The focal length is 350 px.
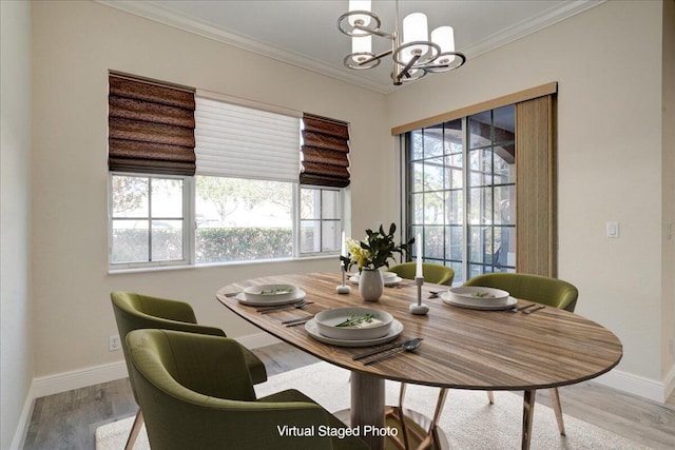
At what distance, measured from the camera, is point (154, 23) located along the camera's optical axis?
8.90 ft

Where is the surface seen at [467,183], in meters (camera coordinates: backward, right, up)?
(-3.50, 1.30, 0.41)

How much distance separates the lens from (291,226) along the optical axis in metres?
3.60

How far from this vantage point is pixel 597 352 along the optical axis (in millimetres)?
966

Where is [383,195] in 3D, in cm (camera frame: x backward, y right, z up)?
(-423, 55, 36)

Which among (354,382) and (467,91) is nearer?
(354,382)

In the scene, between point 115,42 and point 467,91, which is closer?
point 115,42

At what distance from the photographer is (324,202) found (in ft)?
12.7

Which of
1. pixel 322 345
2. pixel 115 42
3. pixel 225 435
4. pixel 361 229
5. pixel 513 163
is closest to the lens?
pixel 225 435

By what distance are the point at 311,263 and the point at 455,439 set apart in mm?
2123

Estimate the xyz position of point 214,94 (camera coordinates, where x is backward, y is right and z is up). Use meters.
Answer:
(-2.98, -1.05, 1.11)

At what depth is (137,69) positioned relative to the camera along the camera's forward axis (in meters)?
2.63

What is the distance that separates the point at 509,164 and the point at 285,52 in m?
2.33

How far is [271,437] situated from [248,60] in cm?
324

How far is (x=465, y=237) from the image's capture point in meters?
3.51

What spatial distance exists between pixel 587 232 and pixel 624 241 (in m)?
0.23

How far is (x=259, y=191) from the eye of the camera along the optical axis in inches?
133

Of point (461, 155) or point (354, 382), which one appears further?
point (461, 155)

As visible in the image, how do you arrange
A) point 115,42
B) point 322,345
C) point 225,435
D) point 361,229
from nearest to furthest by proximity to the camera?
1. point 225,435
2. point 322,345
3. point 115,42
4. point 361,229

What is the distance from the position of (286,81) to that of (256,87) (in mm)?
334

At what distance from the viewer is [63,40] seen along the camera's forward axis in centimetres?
236

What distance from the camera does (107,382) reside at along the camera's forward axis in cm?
247

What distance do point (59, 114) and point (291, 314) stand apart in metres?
2.21
